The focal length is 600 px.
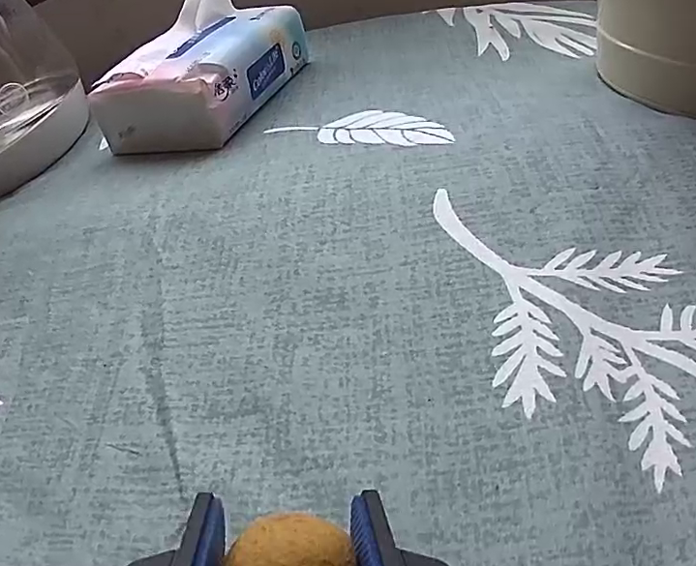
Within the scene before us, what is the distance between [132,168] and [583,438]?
0.941 ft

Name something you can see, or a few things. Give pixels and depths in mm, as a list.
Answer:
- leaf-printed tablecloth [390, 320]: 190 mm

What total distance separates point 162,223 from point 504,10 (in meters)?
0.307

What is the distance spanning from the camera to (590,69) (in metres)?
0.333

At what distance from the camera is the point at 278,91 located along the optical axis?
1.237 ft

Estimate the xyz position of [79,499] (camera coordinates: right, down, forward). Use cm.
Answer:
(-8.1, 6.4, 15.8)

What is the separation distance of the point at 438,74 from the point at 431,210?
0.156 metres

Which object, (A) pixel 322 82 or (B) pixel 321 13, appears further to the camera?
(B) pixel 321 13

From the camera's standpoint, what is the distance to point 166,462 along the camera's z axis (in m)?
0.165

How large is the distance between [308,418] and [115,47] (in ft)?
1.712

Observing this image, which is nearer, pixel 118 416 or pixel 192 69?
pixel 118 416

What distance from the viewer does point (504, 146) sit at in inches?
10.05

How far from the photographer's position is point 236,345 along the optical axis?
7.74 inches

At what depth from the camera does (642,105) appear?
0.916 feet

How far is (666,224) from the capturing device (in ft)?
0.654

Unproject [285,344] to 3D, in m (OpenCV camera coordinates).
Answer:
(-0.020, 0.020, 0.191)

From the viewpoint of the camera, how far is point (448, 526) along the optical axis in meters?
0.132

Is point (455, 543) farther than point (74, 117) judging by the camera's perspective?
No
